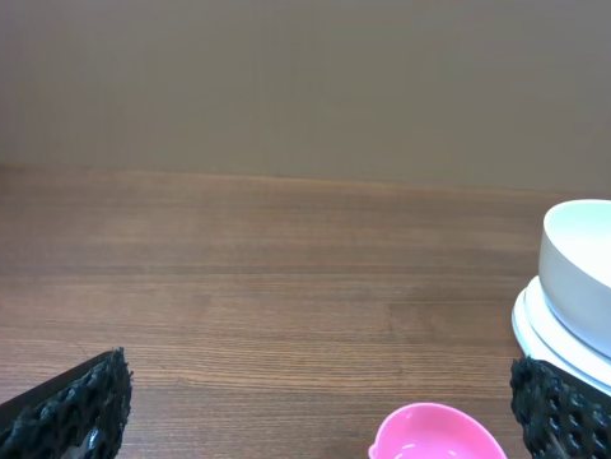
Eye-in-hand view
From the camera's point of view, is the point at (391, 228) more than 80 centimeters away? nope
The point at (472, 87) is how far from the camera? ~55.1 centimeters
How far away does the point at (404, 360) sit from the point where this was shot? ~32.2 centimeters
